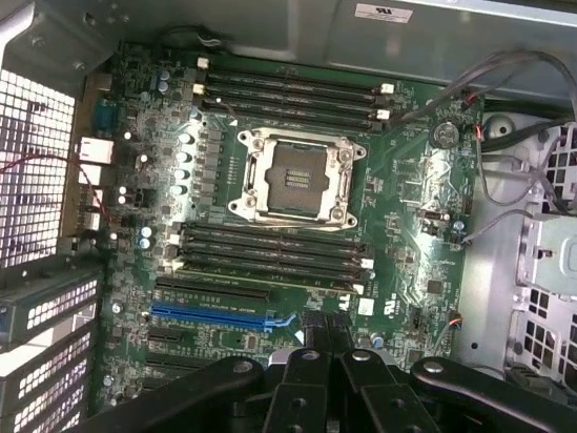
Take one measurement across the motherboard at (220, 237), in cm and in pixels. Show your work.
True size ~ 30.3 cm
Opposite edges: (80, 224), (463, 261)
Size in the image = sqrt((463 - 80)**2 + (261 - 224)**2) = 385 px
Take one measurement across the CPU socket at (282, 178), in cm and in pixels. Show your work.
True size ~ 8.4 cm
Opposite edges: (244, 174), (350, 186)
Size in the image = sqrt((350 - 244)**2 + (186 - 174)**2) = 107 px
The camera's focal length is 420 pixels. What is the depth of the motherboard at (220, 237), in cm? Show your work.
Depth = focal length * true size / size in the image = 420 * 30.3 / 385 = 33.1 cm
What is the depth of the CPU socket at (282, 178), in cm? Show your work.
Depth = focal length * true size / size in the image = 420 * 8.4 / 107 = 33.0 cm
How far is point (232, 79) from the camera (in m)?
0.330
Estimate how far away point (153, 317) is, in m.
0.330
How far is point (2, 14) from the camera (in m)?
0.193
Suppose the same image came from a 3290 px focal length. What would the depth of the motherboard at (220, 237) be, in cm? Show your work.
Depth = focal length * true size / size in the image = 3290 * 30.3 / 385 = 258.9 cm
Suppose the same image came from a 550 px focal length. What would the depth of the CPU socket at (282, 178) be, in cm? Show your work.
Depth = focal length * true size / size in the image = 550 * 8.4 / 107 = 43.2 cm
